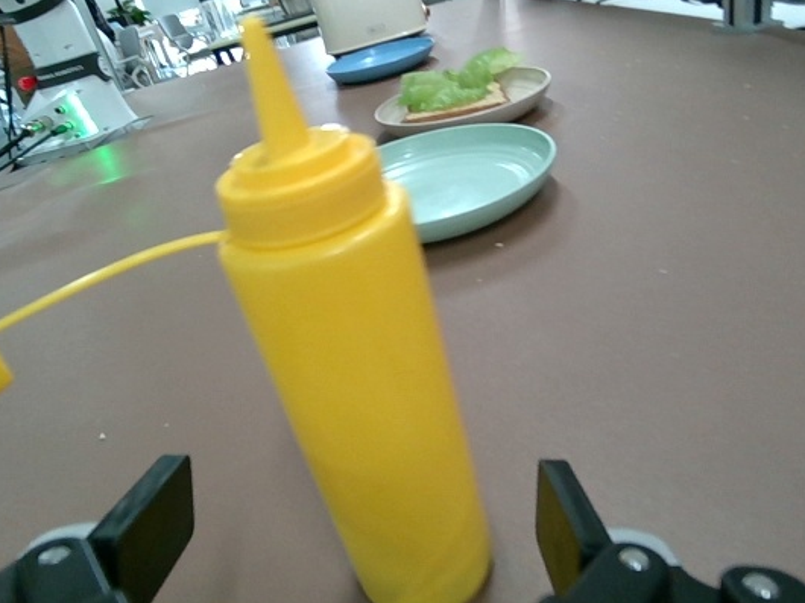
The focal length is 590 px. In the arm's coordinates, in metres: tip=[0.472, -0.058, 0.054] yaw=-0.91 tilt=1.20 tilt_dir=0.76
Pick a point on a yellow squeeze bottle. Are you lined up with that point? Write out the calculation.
Yellow squeeze bottle: pixel (319, 251)
Going straight down, the gripper lands at: (370, 471)
Error right in the image ≈ 0.011 m (measured in the arm's xy plane; from this camera angle, the point appears left of the landing spot)
Error up in the image ≈ -0.006 m (measured in the arm's xy plane; from this camera angle, the point appears above the landing spot)
Image right, in the arm's axes = (cos(yaw), sin(yaw)) = (cos(-0.91), sin(-0.91)) = (0.614, -0.790)
Image up, in the arm's axes = (-sin(yaw), cos(yaw)) = (0.790, 0.614)
Move = error right × image right + error up × image up = 0.011 × (0.614, -0.790) + (-0.006) × (0.790, 0.614) = (0.002, -0.012) m
New position = tip + move = (0.472, -0.058) + (0.002, -0.012) = (0.474, -0.070) m
Length of the move = √(0.002² + (-0.012)²) = 0.012 m
Lined up (within 0.02 m)? 0.012 < 0.02, so yes
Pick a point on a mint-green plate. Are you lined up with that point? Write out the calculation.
Mint-green plate: pixel (464, 175)
Going straight down, the gripper lands at: (370, 471)
Error right in the image ≈ 0.047 m
Error up in the image ≈ 0.349 m
Image right, in the arm's axes = (cos(yaw), sin(yaw)) = (cos(-0.91), sin(-0.91)) = (0.614, -0.790)
Image up, in the arm's axes = (-sin(yaw), cos(yaw)) = (0.790, 0.614)
Move = error right × image right + error up × image up = 0.047 × (0.614, -0.790) + 0.349 × (0.790, 0.614) = (0.305, 0.177) m
New position = tip + move = (0.472, -0.058) + (0.305, 0.177) = (0.777, 0.119) m
Length of the move = √(0.305² + 0.177²) = 0.353 m
Lined up (within 0.02 m)? 0.353 ≥ 0.02, so no
